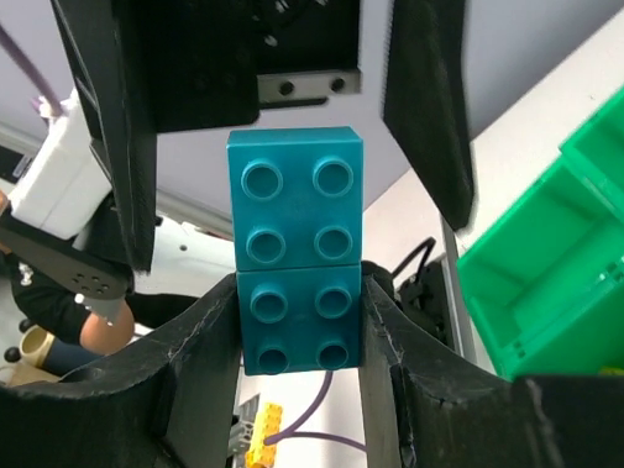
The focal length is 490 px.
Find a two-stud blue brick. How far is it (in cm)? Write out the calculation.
Location: (297, 178)
Edges: (236, 252), (360, 249)
Size in pixels = √((360 - 236)² + (252 - 249)²) = 124 px
Actual size ≈ 3.0 cm
Depth = focal length · actual size / size in pixels = 490 · 3.0 / 124 = 11.9 cm
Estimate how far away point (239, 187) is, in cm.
11.3
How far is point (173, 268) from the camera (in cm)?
45.6
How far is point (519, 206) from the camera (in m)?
0.425
